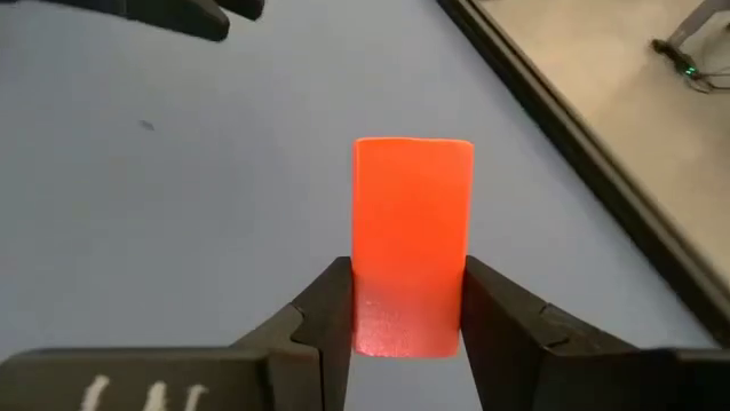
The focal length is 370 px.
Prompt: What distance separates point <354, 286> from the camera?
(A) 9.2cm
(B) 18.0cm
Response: (A)

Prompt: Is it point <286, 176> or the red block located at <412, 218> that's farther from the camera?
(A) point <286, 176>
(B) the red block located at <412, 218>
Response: (A)

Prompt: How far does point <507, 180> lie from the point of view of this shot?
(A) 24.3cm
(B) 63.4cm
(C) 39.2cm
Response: (A)

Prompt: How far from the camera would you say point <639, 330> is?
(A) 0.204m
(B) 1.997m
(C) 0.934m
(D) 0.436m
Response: (A)

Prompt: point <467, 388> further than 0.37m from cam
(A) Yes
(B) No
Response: (B)

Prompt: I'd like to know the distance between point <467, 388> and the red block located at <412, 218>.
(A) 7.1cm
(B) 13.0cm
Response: (B)

